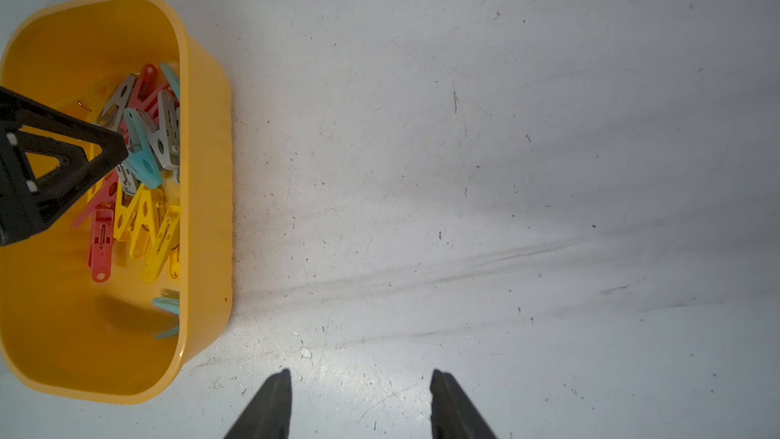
Operator: How far back from the lens is the teal clothespin seen at 142,160 (cm)? Just the number.
Robot: 24.6
Operator: how far left or right do the fingers have to go to be in line with the teal clothespin seen at 142,160
In cm, please.
Robot: 17.4 left
